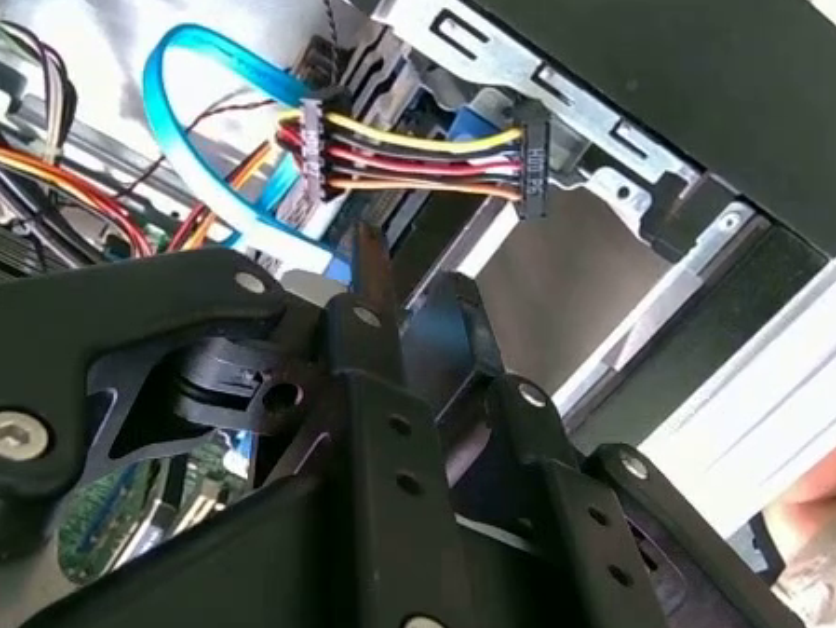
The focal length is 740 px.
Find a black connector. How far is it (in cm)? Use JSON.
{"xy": [531, 116], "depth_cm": 15.1}
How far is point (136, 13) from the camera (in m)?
0.299
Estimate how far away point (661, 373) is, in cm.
18.7
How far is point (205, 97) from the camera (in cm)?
31.7
